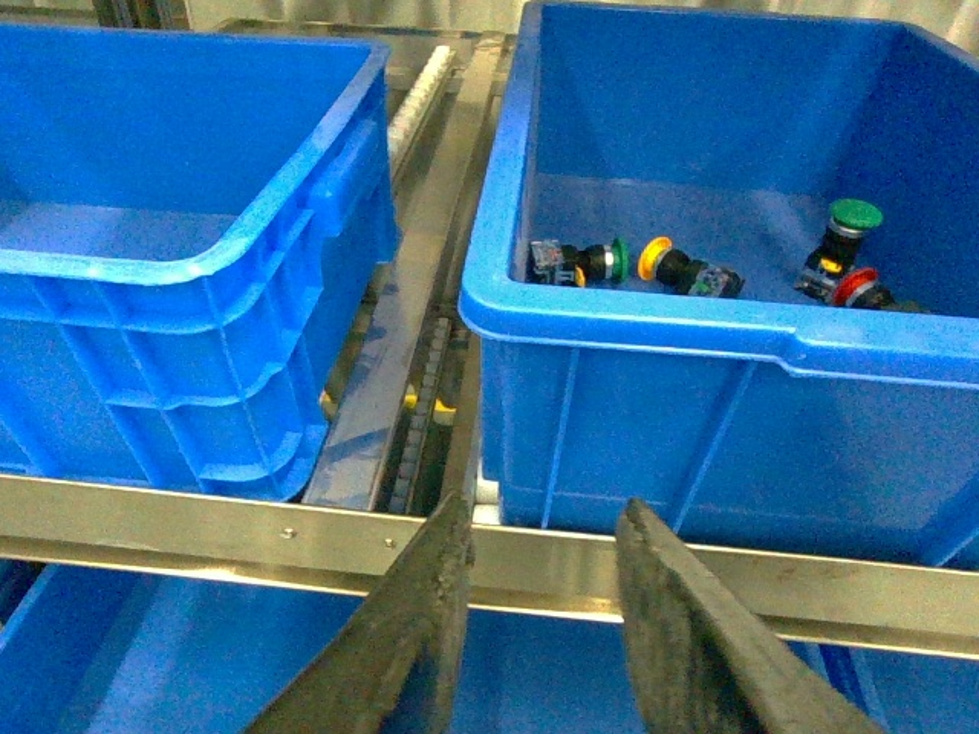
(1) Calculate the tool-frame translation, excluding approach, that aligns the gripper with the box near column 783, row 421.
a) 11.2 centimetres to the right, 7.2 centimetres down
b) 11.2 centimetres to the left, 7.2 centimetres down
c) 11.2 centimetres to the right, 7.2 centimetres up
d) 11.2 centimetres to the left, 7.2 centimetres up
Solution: a
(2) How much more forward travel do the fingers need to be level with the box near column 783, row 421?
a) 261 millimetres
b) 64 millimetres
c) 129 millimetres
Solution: c
